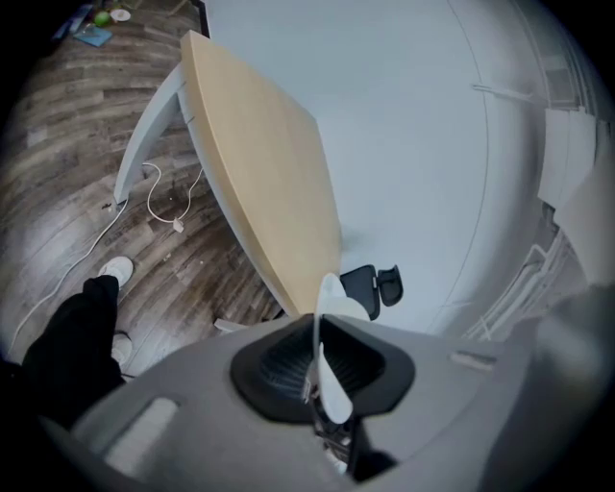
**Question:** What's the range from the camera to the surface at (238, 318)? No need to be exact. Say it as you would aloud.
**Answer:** One hundred two centimetres

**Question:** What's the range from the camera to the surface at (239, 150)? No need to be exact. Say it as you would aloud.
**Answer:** Twenty-one centimetres

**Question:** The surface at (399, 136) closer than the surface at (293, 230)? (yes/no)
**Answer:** No

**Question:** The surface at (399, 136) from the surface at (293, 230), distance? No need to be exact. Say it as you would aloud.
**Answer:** One hundred four centimetres

